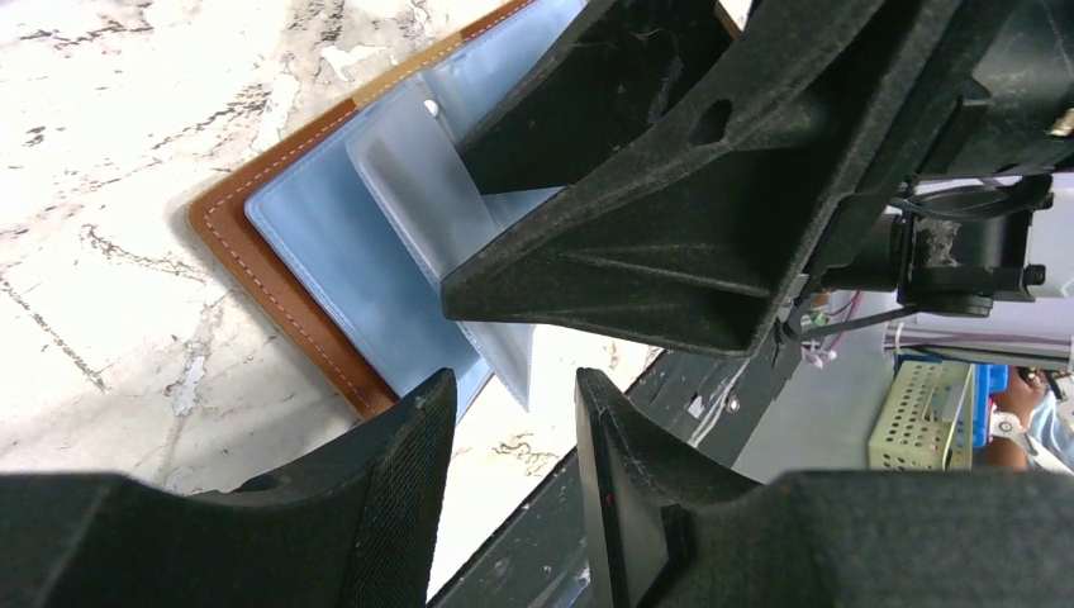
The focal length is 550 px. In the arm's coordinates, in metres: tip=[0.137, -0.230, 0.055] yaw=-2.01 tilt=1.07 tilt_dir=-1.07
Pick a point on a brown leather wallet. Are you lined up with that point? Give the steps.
Brown leather wallet: at (222, 224)
Where the gripper would land if lowered vertically: (478, 371)
Gap right in the picture ≈ -0.058 m
Gap up in the picture ≈ 0.040 m
Picture right, in the arm's axes = (cos(yaw), sin(yaw)) = (cos(-2.01), sin(-2.01)) = (-0.425, -0.905)
Picture up, in the arm's axes = (-sin(yaw), cos(yaw)) = (0.905, -0.425)
Move = gap right · picture right + gap up · picture up = -0.058 · (-0.425, -0.905) + 0.040 · (0.905, -0.425) = (0.061, 0.035) m
Goal = tip + move = (0.137, -0.230) + (0.061, 0.035) = (0.198, -0.195) m
Length of the move = √(0.061² + 0.035²) = 0.070 m
Lined up (within 0.02 m)? 0.070 ≥ 0.02, so no
